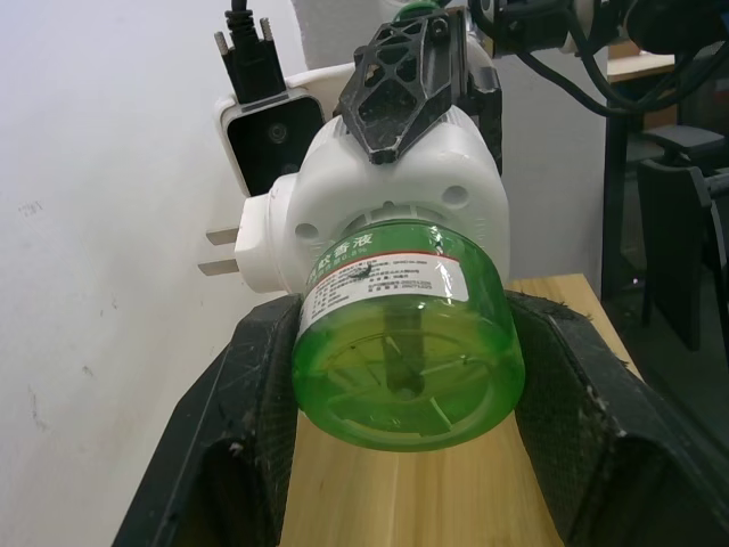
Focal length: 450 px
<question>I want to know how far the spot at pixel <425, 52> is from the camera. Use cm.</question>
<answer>11.0 cm</answer>
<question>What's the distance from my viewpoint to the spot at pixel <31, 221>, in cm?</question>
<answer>26.8 cm</answer>
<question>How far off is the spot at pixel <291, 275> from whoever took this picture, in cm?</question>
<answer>11.5 cm</answer>
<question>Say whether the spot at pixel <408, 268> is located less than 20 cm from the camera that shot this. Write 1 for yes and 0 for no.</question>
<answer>1</answer>
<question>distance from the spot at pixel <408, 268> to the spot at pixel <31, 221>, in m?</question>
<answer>0.283 m</answer>
